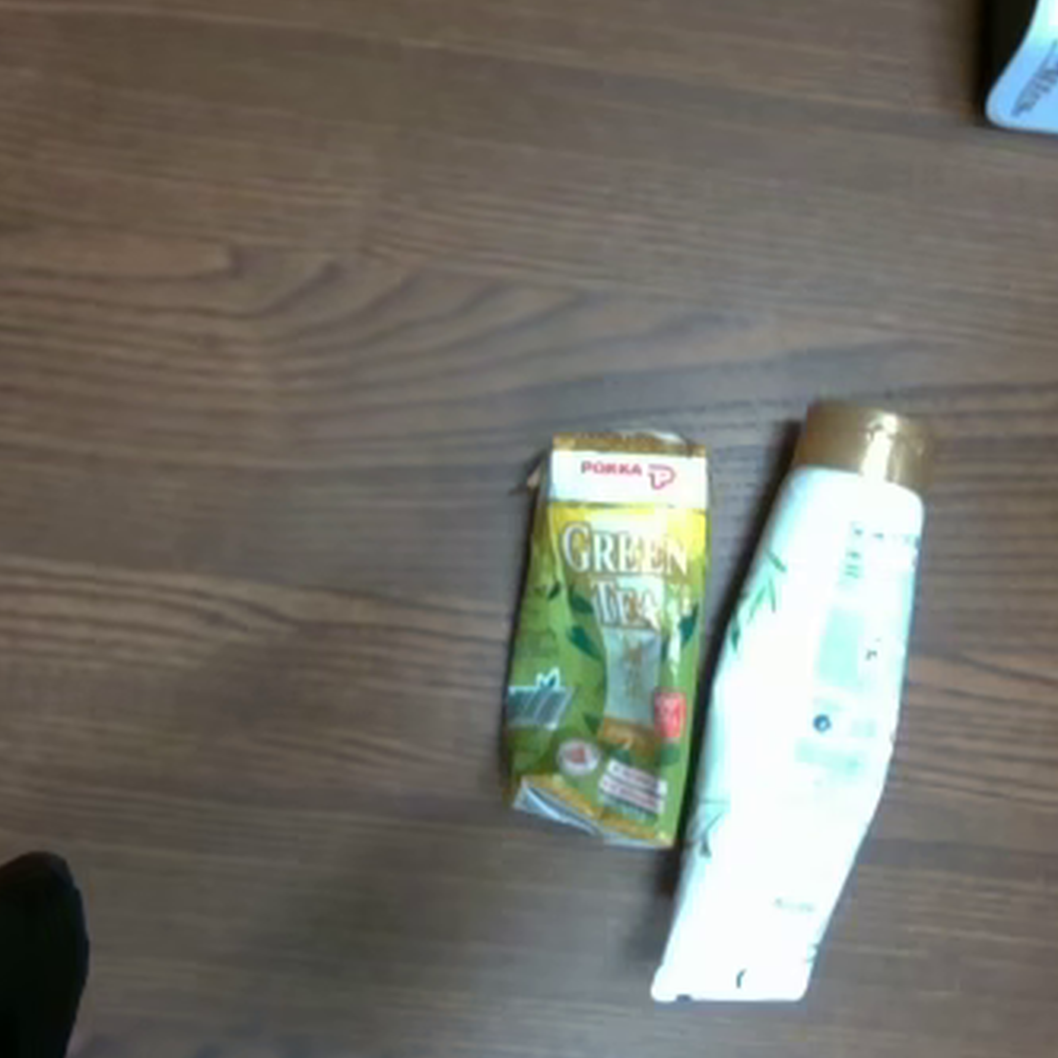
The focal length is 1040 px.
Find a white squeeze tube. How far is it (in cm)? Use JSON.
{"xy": [811, 668], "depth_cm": 35.0}
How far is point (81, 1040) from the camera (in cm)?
35.5
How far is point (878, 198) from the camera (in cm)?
40.8
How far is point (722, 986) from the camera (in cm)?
34.0
